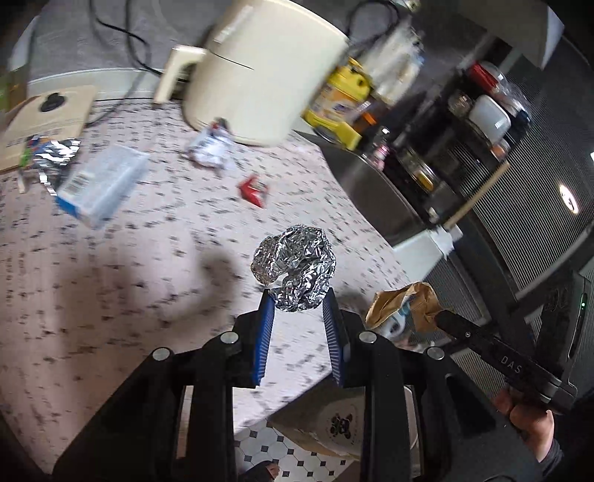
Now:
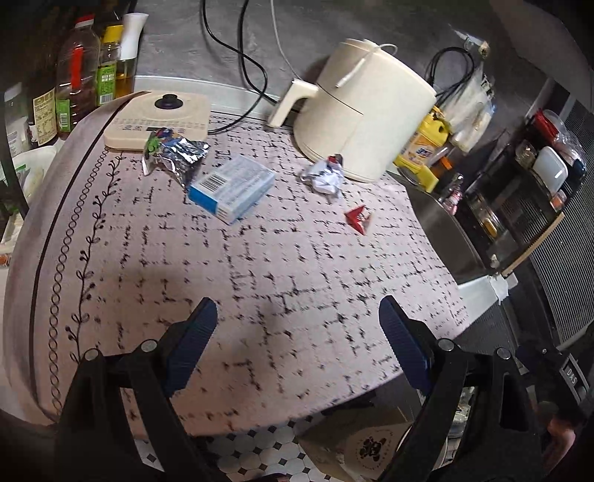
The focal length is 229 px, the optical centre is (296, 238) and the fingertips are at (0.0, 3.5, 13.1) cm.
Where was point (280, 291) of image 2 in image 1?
[154, 301]
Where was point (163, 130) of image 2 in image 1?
[32, 137]
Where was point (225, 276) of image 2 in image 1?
[93, 294]
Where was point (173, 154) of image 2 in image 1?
[44, 161]
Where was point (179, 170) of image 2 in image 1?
[50, 178]
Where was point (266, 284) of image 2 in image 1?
[137, 295]
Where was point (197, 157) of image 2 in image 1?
[67, 158]
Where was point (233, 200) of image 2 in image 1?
[94, 200]
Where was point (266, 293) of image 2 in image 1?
[137, 306]
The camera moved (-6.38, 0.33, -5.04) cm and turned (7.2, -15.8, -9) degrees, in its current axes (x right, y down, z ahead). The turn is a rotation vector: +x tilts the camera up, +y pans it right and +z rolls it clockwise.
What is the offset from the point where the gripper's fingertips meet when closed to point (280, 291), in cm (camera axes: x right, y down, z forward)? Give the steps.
In image 1: (154, 301)
Lens distortion: too large to triangulate
Depth by eye ≈ 22.9 cm
Right of the camera ≈ -1.7 cm
Down from the camera ≈ 5.5 cm
From the fingertips = (right, down, depth) - fingertips = (-1.7, 5.5, 22.9) - (0.0, 3.5, 13.1) = (-1.7, 2.0, 9.8) cm
Would the fingertips close on that exact spot? no
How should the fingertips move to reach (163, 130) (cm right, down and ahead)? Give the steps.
In image 1: (32, 137)
Lens distortion: too large to triangulate
Depth by eye ≈ 23.6 cm
Right of the camera ≈ -17.4 cm
Down from the camera ≈ -14.0 cm
From the fingertips = (right, down, depth) - fingertips = (-17.4, -14.0, 23.6) - (0.0, 3.5, 13.1) = (-17.4, -17.5, 10.5) cm
Would the fingertips close on that exact spot? no
